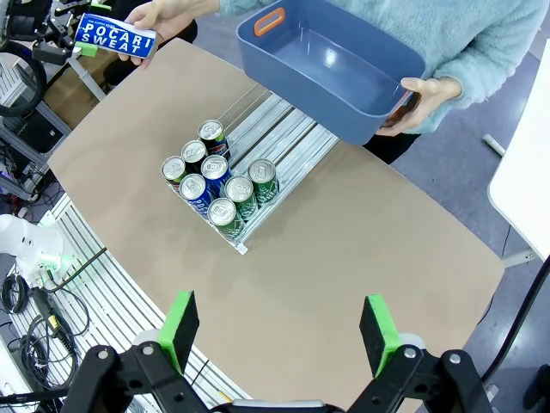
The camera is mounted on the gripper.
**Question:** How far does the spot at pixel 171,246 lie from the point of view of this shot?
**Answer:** About 67.4 cm.

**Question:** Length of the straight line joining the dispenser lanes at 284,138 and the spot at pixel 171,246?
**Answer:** About 36.6 cm.

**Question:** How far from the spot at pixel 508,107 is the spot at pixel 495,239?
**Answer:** About 106.8 cm.

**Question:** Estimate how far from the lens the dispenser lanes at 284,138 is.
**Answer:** About 73.1 cm.

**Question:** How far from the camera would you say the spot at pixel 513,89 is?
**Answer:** About 178.0 cm.

